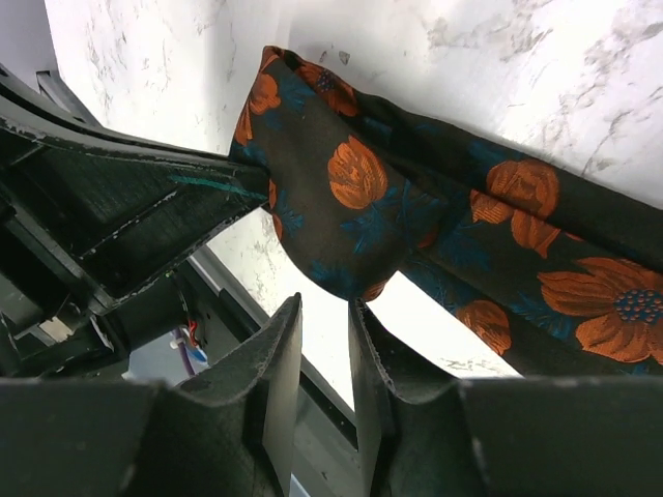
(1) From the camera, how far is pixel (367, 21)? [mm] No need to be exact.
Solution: ~147 mm
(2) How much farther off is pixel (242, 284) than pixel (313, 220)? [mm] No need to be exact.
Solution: ~150 mm
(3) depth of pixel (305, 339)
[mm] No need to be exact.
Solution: ~265 mm
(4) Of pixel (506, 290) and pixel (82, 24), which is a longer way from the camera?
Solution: pixel (82, 24)
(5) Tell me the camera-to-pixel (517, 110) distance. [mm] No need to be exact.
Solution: ~123 mm
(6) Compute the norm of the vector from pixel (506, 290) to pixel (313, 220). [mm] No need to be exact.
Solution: ~69 mm
